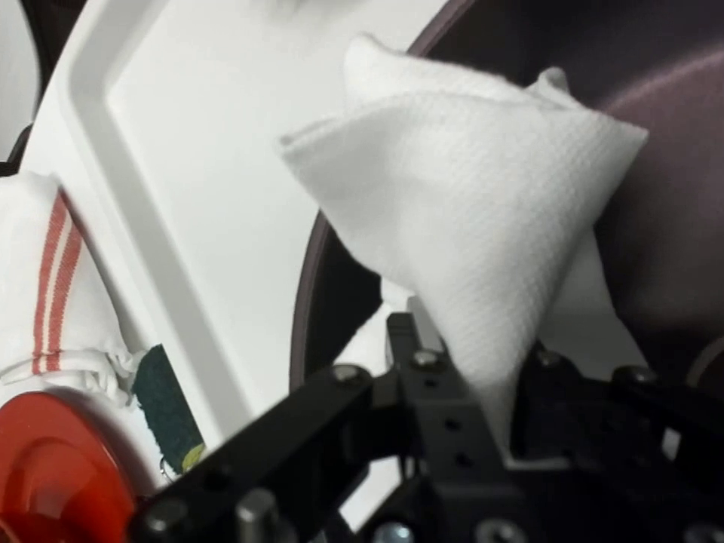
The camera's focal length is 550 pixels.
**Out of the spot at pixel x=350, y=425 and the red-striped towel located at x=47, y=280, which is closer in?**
The spot at pixel x=350, y=425.

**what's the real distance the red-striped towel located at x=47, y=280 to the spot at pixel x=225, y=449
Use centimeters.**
32.1 cm.

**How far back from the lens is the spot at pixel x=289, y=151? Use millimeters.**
140 mm.

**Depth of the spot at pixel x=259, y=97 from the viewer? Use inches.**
11.5 in.

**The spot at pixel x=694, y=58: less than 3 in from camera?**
No.

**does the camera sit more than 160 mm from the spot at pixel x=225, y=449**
No.

